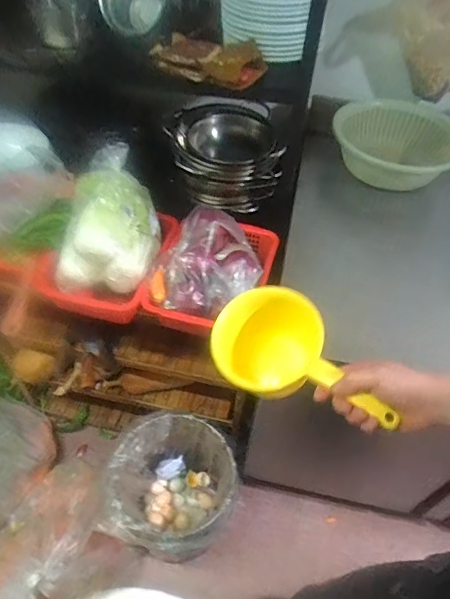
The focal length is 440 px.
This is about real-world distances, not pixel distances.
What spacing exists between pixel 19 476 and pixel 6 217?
0.750 metres

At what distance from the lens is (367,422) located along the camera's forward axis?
0.528 meters

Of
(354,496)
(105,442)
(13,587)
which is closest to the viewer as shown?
(13,587)

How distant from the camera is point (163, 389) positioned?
1228mm

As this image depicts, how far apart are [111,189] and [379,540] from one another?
1.190 meters

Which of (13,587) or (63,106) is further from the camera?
(63,106)

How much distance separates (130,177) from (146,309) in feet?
0.833

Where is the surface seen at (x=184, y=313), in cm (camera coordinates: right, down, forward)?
(-7.6, 2.5, 82.7)

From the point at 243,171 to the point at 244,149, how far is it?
0.122 meters

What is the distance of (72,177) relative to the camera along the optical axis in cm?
106.4

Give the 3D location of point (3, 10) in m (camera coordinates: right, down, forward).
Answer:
(-0.450, -0.588, 0.896)

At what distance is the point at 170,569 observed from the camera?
1178 mm

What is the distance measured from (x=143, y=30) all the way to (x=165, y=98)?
137 mm

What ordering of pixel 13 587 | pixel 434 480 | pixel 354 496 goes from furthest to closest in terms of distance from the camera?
pixel 354 496, pixel 434 480, pixel 13 587

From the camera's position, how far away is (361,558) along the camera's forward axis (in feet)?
4.074

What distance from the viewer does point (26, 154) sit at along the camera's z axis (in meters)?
1.016

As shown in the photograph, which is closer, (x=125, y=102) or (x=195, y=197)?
(x=125, y=102)

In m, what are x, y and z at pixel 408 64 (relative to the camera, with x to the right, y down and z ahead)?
(0.432, -0.554, 1.039)

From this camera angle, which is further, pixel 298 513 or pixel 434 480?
pixel 298 513

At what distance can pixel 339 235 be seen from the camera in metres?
1.134

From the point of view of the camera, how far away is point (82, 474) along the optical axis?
1.223 m

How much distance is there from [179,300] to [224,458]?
0.502 metres

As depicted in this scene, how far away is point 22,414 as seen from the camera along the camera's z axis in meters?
1.306
